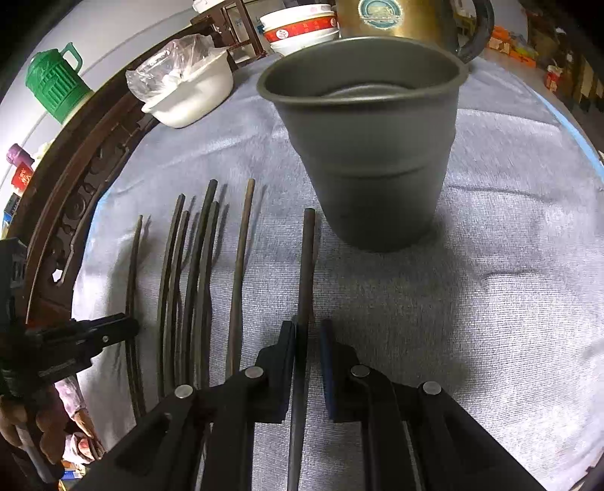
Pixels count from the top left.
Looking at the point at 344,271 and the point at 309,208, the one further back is the point at 309,208.
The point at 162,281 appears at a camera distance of 17 cm.
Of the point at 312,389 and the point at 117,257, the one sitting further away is the point at 117,257.
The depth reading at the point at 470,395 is 9 cm.
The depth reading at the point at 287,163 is 18 cm.
